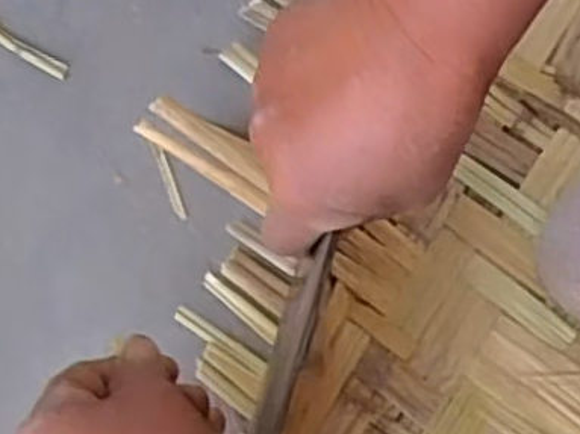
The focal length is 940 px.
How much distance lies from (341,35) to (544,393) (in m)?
0.21

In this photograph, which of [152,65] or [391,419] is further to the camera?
[152,65]

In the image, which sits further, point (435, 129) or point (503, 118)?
point (503, 118)

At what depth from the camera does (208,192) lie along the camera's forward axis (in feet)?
1.55

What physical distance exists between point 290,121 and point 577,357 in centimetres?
19.4

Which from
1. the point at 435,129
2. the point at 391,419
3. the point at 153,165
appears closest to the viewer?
the point at 435,129

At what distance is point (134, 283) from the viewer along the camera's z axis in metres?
0.47

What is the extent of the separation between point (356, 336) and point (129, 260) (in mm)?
120

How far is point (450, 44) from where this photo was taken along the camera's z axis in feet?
0.97

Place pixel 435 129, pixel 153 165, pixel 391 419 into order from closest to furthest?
pixel 435 129, pixel 391 419, pixel 153 165

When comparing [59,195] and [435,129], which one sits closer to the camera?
[435,129]

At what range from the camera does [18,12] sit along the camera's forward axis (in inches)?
20.18

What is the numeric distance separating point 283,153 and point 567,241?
0.15 meters

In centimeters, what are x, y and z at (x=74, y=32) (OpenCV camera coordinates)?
(-11.2, -9.6, 50.5)

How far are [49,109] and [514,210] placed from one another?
24.3cm

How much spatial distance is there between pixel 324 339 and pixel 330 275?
32 millimetres

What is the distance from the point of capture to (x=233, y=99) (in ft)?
1.59

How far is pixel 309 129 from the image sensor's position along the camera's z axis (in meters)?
0.33

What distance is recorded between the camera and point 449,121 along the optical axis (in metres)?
0.31

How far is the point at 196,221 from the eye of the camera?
0.47 m

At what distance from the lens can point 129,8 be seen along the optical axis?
1.650 ft

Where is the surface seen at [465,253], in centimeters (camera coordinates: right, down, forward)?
(8.6, 1.8, 45.4)

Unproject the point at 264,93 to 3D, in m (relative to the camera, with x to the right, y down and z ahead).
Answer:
(-0.009, -0.045, 0.344)
